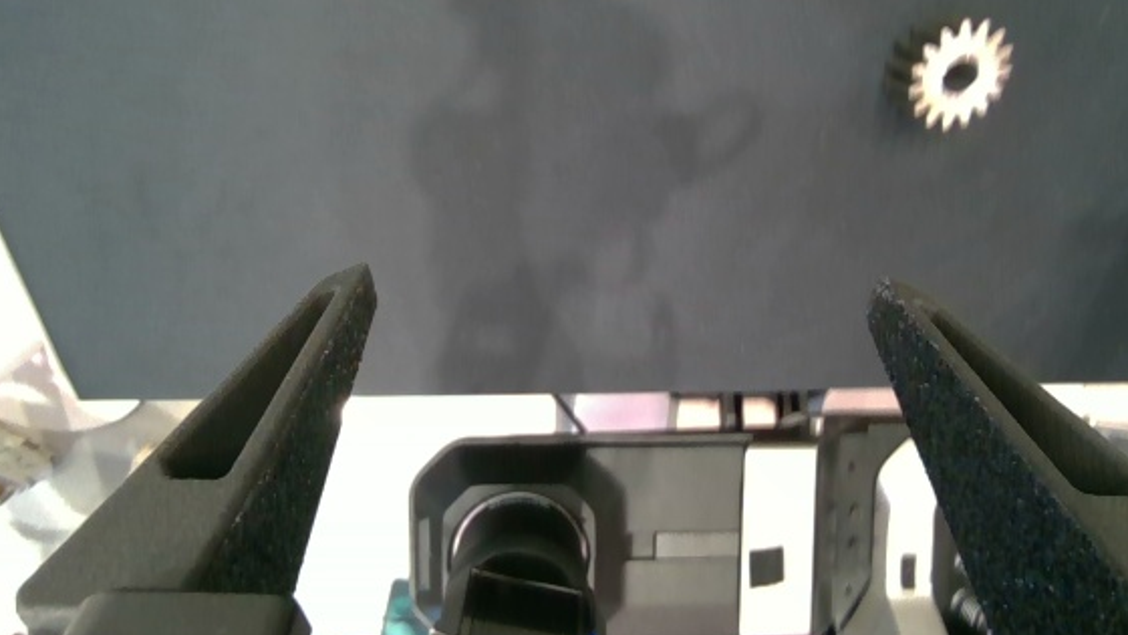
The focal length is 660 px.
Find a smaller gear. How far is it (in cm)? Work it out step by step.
Pixel: (951, 67)
Opposite edges: (939, 28), (965, 125)
Size in pixels = √((965 − 939)² + (125 − 28)²) = 100 px
Actual size ≈ 4.3 cm
Distance from the camera = focal length × actual size ÷ size in pixels = 660 × 4.3 ÷ 100 = 28.4 cm
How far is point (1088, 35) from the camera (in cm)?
28.7
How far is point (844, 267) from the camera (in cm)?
34.2
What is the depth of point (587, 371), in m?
0.372
